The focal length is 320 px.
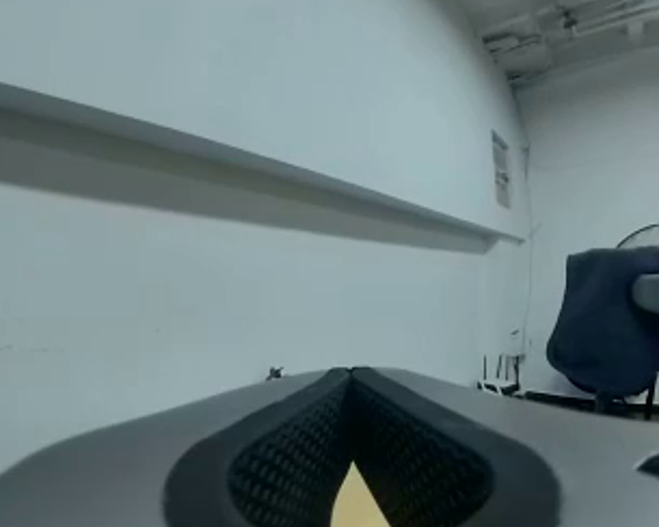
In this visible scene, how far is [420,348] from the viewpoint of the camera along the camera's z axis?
1.628m

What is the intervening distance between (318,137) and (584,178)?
2.533 meters

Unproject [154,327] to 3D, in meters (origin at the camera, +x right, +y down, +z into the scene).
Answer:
(-0.438, 0.169, 0.779)

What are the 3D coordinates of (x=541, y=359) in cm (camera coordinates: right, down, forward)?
(174.0, 85.3, 242.1)

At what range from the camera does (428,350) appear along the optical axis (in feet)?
5.541

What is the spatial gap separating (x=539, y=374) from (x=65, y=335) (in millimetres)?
3035

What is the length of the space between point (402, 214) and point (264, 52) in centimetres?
96.8

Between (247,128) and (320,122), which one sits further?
(320,122)

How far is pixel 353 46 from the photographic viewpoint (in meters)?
1.010

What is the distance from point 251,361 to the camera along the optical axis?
98.1cm

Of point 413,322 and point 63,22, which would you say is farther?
point 413,322

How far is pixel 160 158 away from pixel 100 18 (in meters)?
0.362

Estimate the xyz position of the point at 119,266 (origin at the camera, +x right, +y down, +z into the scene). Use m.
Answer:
(-0.498, 0.020, 0.713)

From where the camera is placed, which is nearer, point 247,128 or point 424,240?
point 247,128

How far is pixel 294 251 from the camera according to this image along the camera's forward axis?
1.078m

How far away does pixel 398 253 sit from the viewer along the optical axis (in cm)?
148.1

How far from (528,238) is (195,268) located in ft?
8.892

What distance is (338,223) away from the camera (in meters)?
1.210

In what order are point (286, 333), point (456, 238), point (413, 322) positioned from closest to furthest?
1. point (286, 333)
2. point (413, 322)
3. point (456, 238)

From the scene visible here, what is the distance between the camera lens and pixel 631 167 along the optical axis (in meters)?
1.906

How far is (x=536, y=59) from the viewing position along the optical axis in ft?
7.184

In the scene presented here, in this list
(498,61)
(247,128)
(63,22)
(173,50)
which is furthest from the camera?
(498,61)

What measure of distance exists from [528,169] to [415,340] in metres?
2.065
